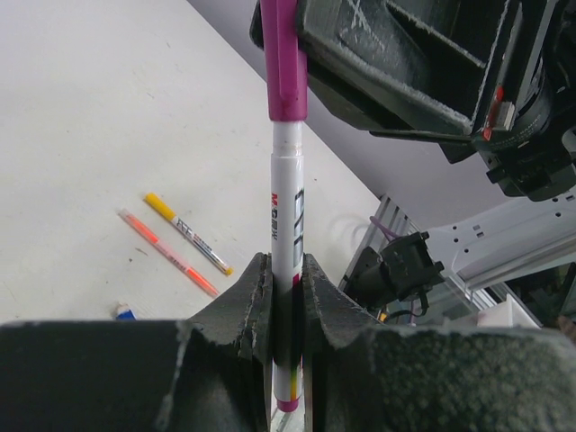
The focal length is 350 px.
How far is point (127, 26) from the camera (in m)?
0.583
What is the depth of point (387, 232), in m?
0.717
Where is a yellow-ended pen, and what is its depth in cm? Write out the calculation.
Position in the image: (150, 198)
Edges: (147, 194), (232, 272)
Size in the image = √((232 - 147)² + (272 - 194)²) = 115 px
Actual size ≈ 14.2 cm
Depth = focal length × actual size / size in the image = 350 × 14.2 / 115 = 43.2 cm
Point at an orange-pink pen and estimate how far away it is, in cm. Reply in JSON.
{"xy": [175, 258], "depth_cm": 40.9}
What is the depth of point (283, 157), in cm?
10.0
